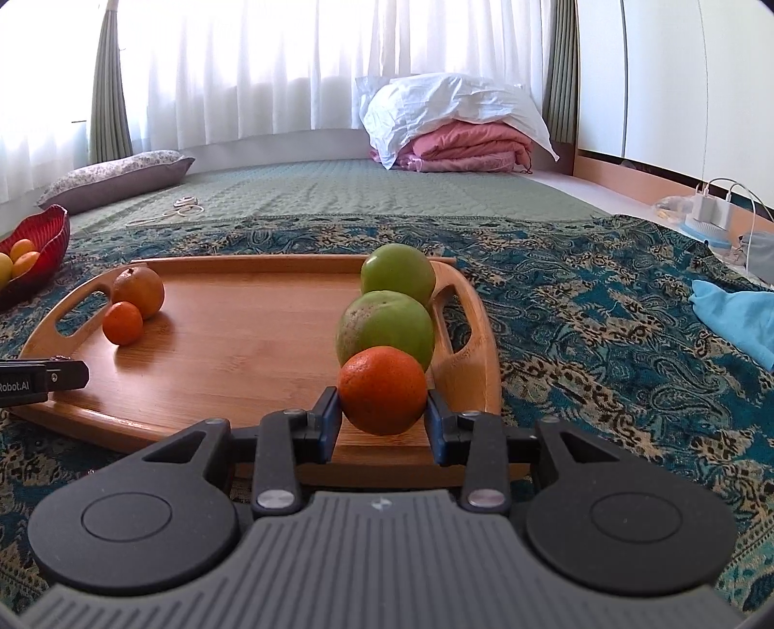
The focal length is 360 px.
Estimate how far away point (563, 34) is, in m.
1.164
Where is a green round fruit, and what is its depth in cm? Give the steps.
Pixel: (382, 317)
Edges: (338, 326), (433, 332)
Span in pixels = sqrt((433 - 338)**2 + (332 - 326)**2) = 95 px
Real span ~ 5.2 cm
Distance = focal length * real span / span in pixels = 360 * 5.2 / 95 = 19.7 cm
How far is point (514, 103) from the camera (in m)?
1.171
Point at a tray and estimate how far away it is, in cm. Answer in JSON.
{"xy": [237, 343], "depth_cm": 25.1}
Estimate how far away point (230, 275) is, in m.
0.358
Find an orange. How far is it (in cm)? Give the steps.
Pixel: (382, 387)
Edges: (339, 398), (425, 383)
Span in pixels = sqrt((425 - 339)**2 + (398 - 383)**2) = 87 px
Real span ~ 3.0 cm
Distance = focal length * real span / span in pixels = 360 * 3.0 / 87 = 12.4 cm
